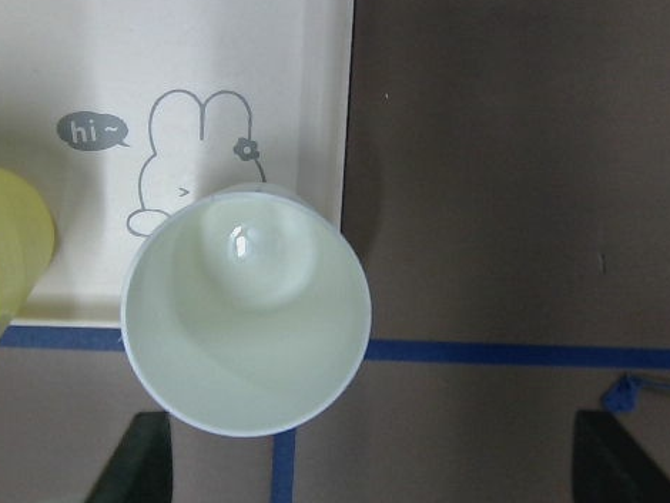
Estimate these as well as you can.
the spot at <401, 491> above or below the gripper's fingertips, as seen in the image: below
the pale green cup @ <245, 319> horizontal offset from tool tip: 4.2cm to the left
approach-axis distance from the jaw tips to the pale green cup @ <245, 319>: 8.1cm
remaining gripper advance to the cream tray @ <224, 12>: 9.1cm
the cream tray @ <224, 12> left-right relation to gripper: left
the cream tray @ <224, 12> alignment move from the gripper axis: 5.0cm to the left / 11.2cm up
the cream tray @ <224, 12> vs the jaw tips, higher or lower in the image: higher
